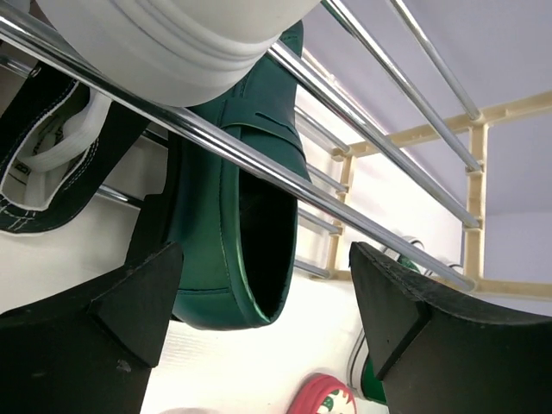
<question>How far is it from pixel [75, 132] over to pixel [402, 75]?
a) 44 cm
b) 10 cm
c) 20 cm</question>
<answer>c)</answer>
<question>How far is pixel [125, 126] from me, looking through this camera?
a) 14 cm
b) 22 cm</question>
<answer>b)</answer>
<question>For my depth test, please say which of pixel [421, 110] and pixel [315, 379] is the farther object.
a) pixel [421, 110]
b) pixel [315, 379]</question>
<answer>b)</answer>
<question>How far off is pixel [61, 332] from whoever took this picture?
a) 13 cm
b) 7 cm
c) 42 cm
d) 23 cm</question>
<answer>b)</answer>
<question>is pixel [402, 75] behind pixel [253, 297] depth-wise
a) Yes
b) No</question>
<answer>a)</answer>
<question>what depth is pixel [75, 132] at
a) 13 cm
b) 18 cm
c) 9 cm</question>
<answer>b)</answer>
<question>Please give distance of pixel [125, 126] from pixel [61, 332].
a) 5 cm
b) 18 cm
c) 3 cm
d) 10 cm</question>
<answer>b)</answer>
